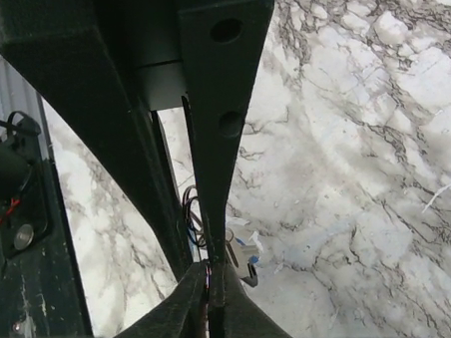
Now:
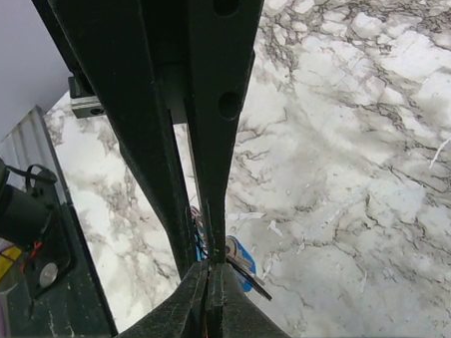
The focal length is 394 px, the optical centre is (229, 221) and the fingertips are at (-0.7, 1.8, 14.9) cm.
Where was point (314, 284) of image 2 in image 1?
[286, 309]
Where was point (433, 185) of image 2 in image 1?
[421, 233]
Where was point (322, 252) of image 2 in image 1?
[298, 277]
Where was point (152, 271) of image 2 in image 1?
[128, 257]
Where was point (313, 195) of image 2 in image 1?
[301, 214]
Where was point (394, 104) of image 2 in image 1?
[401, 131]
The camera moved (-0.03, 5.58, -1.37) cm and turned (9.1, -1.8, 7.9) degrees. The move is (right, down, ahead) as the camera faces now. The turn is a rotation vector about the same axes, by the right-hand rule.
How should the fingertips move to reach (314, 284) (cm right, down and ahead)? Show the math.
Match in image 1: (286, 309)
Lens distortion: small
Corrected for the turn = (286, 309) rotated by (-9.1, 1.8, -7.9) degrees = (318, 368)
Shift in y = 368 - 284 = 84 px
Pixels from centre = 368 - 221 = 147 px
Depth = (focal length * move down - pixels from centre * move ahead) / shift = (394 * 5.58 - 147 * (-1.37)) / 84 = (2198.52 - (-201.39)) / 84 = 2399.91 / 84 = 28.6 cm
Right of the camera = (x - centre x) * depth / focal length = (314 - 229) * 28.6 / 394 = 6.2 cm
Down from the camera = (y - centre y) * depth / focal length = (284 - 221) * 28.6 / 394 = 4.6 cm
From the fingertips = (right, down, depth) - fingertips = (6.2, 4.6, 28.6) - (-0.7, 1.8, 14.9) = (6.9, 2.8, 13.7) cm
If I closed now, would that point be between the fingertips? no
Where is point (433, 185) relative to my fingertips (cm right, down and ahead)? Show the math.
Match in image 1: (421, 233)
Lens distortion: small
Corrected for the turn = (421, 233) rotated by (-9.1, 1.8, -7.9) degrees = (443, 269)
Shift in y = 269 - 185 = 84 px
Pixels from centre = 269 - 221 = 48 px
Depth = (focal length * move down - pixels from centre * move ahead) / shift = (394 * 5.58 - 48 * (-1.37)) / 84 = (2198.52 - (-65.76)) / 84 = 2264.28 / 84 = 27.0 cm
Right of the camera = (x - centre x) * depth / focal length = (433 - 229) * 27.0 / 394 = 14.0 cm
Down from the camera = (y - centre y) * depth / focal length = (185 - 221) * 27.0 / 394 = -2.5 cm
From the fingertips = (right, down, depth) - fingertips = (14.0, -2.5, 27.0) - (-0.7, 1.8, 14.9) = (14.7, -4.3, 12.1) cm
If I closed now, would that point be between the fingertips? no
